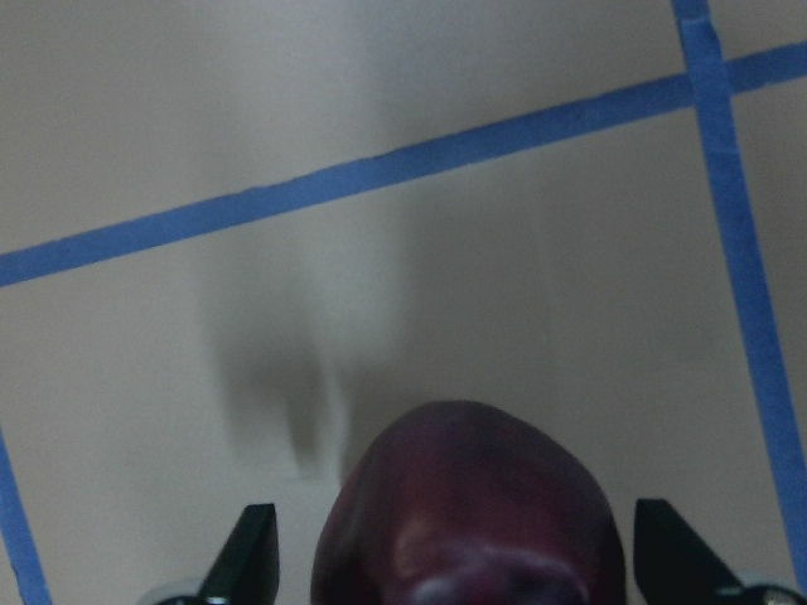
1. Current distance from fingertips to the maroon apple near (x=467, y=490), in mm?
22 millimetres
